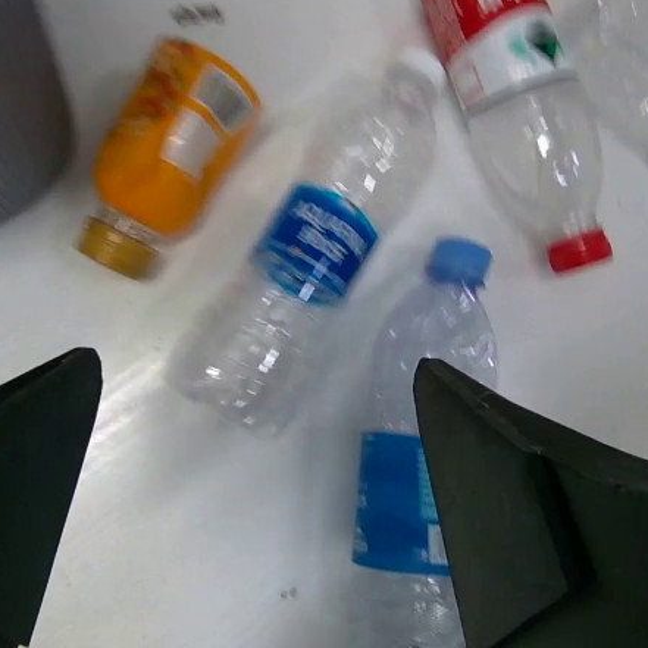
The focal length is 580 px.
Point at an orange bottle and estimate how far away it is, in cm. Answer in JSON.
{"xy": [168, 149], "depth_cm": 27.1}
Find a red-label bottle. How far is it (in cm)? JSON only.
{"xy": [513, 90], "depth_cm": 30.2}
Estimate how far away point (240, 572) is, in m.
0.302
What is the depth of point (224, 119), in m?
0.283
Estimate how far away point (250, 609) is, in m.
0.299
